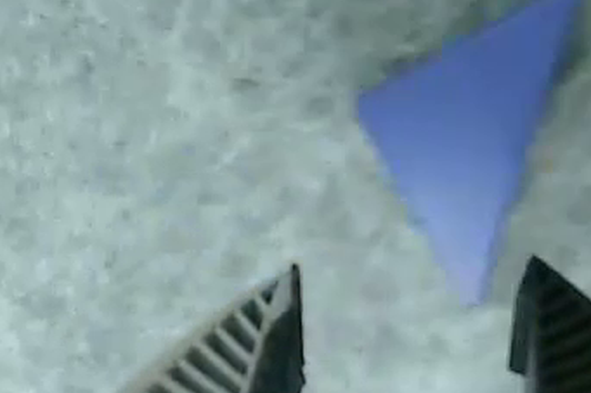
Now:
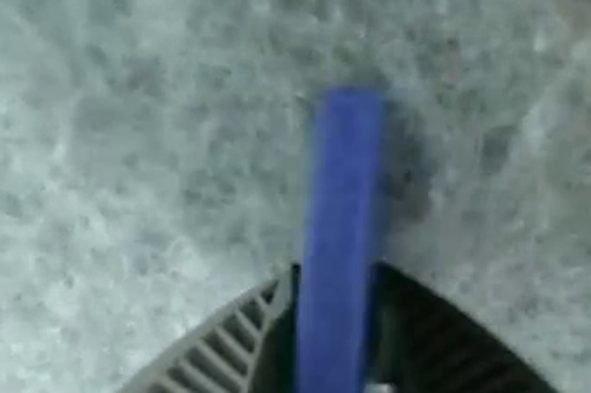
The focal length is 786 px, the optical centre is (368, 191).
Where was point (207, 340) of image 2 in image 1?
on the gripper
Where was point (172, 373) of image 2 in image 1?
on the gripper
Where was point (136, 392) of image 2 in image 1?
on the gripper
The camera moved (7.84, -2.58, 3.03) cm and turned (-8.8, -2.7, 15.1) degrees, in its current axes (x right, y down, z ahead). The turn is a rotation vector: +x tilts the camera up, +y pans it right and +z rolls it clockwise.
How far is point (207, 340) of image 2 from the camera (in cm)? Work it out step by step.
Same point in image 1: it moves with the camera, so can't triangulate
Estimated depth ~ 10.5 cm
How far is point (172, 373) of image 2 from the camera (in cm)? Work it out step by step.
Same point in image 1: it moves with the camera, so can't triangulate
Estimated depth ~ 9.9 cm
